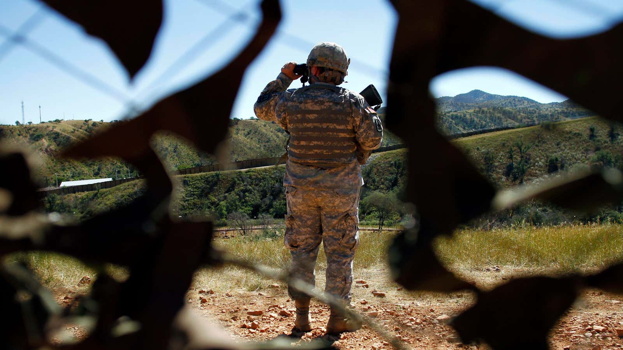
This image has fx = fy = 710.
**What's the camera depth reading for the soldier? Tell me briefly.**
That's 461 centimetres.

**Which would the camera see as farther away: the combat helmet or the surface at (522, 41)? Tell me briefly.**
It's the combat helmet.

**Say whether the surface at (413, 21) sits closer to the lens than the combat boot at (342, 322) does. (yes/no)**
Yes

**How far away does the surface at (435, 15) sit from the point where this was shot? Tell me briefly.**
It's roughly 218 centimetres from the lens.

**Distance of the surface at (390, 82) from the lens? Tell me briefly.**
Estimated at 222 centimetres.

